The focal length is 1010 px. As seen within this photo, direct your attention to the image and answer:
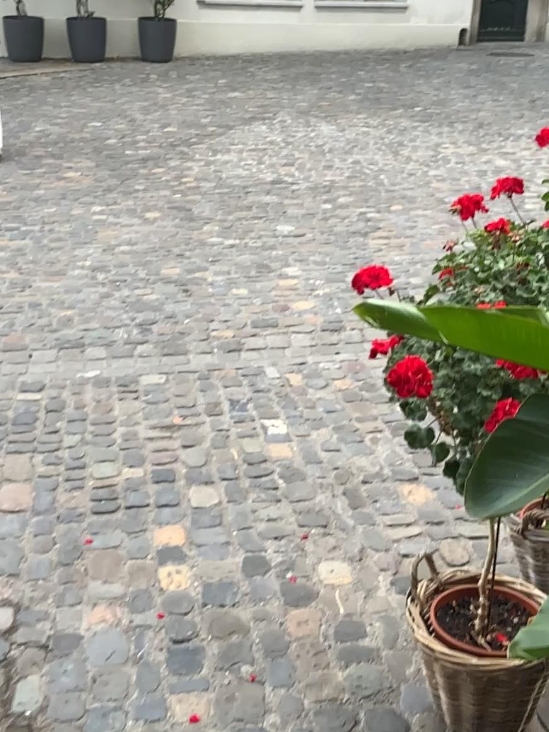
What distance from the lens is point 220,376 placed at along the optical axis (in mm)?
3948

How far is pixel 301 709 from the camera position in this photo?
2207 millimetres

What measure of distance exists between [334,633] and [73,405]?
1.62 metres

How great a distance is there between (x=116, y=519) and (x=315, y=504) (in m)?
0.59

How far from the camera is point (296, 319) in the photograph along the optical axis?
14.7 ft

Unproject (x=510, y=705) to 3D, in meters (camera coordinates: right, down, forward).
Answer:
(0.48, 0.68, 2.06)

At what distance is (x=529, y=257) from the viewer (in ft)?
6.69

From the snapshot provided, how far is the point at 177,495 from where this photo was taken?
310 centimetres

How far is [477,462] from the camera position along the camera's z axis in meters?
1.42

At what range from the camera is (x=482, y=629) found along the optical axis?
2.12 m

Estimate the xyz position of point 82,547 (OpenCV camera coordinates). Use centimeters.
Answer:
(-53, 50, 282)

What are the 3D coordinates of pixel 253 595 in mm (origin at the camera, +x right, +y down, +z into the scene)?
(-53, 586, 2606)

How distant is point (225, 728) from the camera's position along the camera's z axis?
2.15 m

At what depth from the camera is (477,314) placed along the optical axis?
132 cm
